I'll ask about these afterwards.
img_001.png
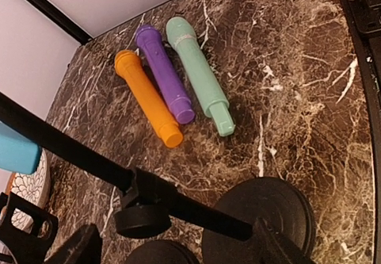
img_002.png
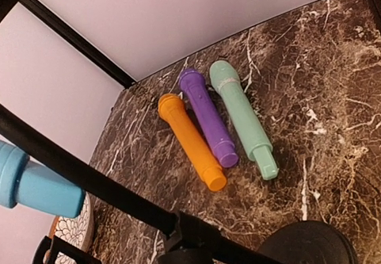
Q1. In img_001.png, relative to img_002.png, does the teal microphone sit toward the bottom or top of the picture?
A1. top

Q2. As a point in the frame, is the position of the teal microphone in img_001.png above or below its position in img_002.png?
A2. above

